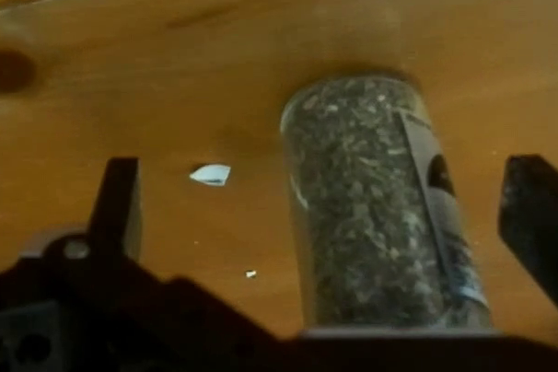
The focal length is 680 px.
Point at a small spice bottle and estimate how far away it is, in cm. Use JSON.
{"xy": [389, 273], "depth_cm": 15.2}
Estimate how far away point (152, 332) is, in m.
0.09
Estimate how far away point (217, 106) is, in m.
0.20
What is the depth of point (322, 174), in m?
0.18
